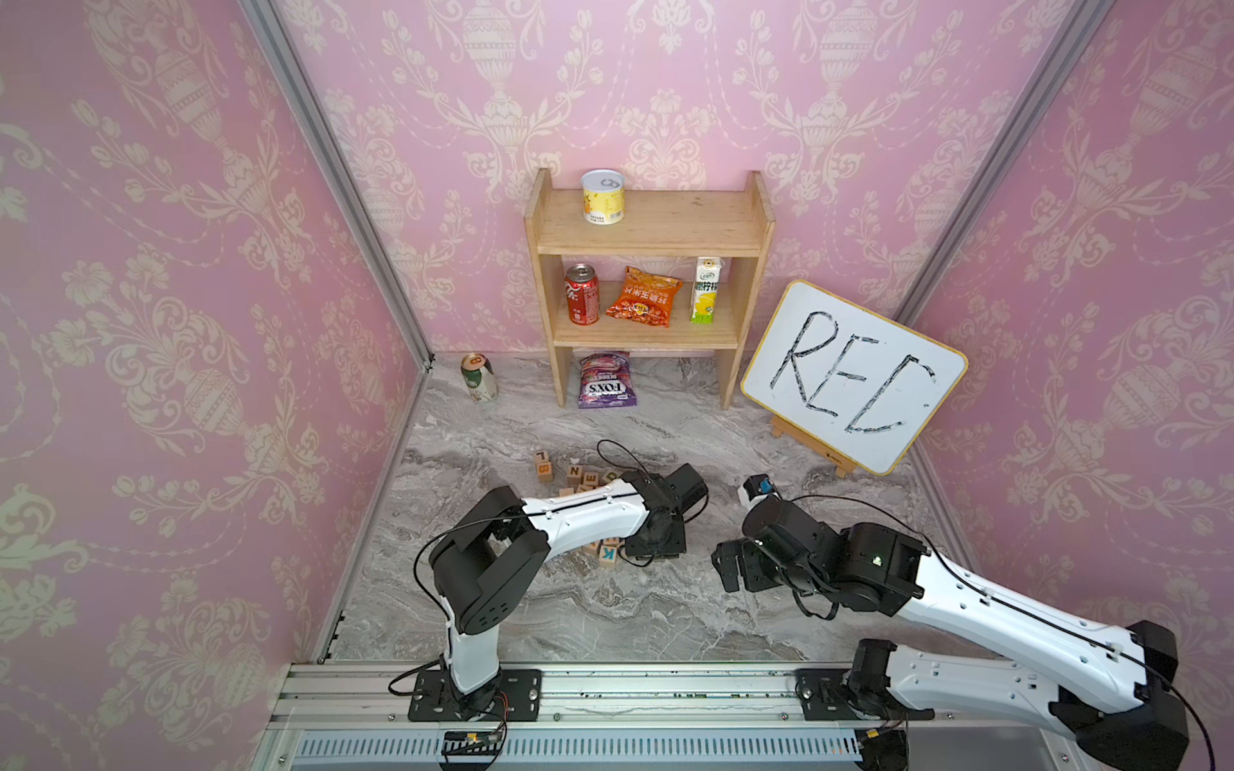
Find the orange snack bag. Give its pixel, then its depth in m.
(646, 297), 0.986 m
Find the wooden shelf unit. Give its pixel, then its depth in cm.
(737, 225), 84.2 cm
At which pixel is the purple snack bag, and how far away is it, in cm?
(606, 380), 112.7 cm
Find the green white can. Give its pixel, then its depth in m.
(479, 375), 1.060 m
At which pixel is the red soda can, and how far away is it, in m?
(582, 284), 0.908 m
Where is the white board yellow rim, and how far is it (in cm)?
(850, 387), 93.7 cm
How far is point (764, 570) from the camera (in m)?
0.629
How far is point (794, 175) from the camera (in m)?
0.902
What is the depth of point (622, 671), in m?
0.789
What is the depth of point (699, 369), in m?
1.209
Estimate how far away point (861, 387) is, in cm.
92.3
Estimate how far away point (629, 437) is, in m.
1.072
